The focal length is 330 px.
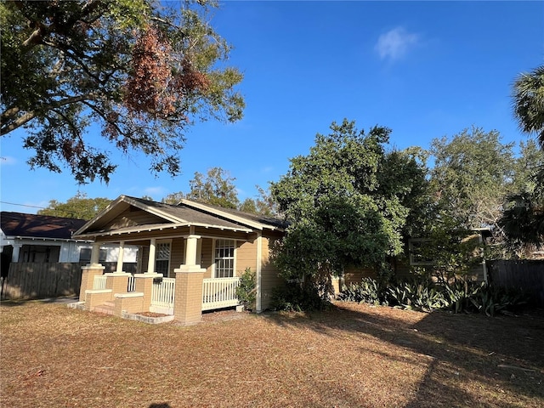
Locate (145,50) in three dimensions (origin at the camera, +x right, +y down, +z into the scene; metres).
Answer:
(-2.18, -2.65, 5.77)

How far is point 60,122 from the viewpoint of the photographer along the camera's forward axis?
408 inches

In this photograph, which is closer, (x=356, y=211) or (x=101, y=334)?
(x=101, y=334)

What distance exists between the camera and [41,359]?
6199 millimetres

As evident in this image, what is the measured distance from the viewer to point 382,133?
1304 centimetres

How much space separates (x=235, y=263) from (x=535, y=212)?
10.0 meters

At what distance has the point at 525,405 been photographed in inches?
171

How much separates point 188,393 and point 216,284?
21.7 ft

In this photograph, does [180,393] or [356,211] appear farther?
[356,211]

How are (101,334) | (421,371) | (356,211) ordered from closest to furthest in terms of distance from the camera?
1. (421,371)
2. (101,334)
3. (356,211)

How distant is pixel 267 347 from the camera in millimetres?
7211

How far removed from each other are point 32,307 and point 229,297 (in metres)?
7.42

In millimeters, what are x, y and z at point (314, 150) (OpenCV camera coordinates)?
(1659, -2087, 12906)

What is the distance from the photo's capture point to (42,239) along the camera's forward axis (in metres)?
17.3

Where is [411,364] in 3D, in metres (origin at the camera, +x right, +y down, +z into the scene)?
(2.58, 2.95, 6.16)

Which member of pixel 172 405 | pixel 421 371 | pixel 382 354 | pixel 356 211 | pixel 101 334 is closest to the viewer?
pixel 172 405

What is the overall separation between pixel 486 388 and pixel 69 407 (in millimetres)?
5775

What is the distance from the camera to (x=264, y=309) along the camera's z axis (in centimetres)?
1196

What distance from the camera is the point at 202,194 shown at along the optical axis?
35.6 m

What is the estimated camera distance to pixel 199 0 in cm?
724

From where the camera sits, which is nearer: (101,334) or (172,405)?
(172,405)

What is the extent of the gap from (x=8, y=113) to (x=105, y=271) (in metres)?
13.9

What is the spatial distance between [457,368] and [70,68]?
11.4 m
